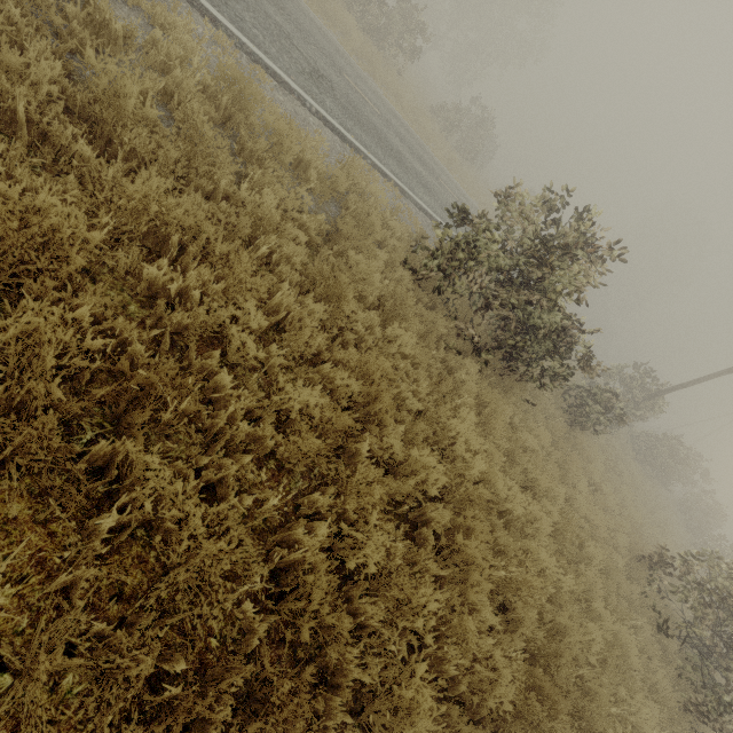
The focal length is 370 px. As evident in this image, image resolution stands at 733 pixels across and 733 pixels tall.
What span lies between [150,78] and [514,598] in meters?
7.85

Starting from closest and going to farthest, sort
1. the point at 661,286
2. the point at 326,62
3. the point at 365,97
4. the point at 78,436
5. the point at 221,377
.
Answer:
the point at 78,436 → the point at 221,377 → the point at 326,62 → the point at 365,97 → the point at 661,286

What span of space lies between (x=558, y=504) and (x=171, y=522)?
867cm

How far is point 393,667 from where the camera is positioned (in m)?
3.29

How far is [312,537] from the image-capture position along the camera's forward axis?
3.14 meters

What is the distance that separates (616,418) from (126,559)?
1461cm

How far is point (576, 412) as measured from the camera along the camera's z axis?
1286cm

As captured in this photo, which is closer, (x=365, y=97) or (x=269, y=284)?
(x=269, y=284)

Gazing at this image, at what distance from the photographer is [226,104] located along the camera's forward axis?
198 inches

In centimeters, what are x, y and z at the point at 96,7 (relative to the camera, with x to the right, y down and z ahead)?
(-279, -371, 379)

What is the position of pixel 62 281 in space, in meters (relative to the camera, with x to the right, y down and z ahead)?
(-2.12, -0.59, 2.55)

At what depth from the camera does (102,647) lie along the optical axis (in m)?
1.95

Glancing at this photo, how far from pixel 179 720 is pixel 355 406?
3089mm

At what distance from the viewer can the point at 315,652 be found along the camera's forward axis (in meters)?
2.96

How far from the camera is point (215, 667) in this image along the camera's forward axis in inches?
95.5

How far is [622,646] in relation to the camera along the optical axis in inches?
280

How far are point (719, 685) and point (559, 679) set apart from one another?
8.02m

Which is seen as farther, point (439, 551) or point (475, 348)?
point (475, 348)

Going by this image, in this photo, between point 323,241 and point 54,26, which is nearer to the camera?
point 54,26

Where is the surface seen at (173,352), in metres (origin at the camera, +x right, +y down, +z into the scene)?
(-1.70, -0.13, 3.23)

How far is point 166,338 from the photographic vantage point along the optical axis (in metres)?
3.08

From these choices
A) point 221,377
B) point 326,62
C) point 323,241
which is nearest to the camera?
point 221,377

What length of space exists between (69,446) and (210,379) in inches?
49.6
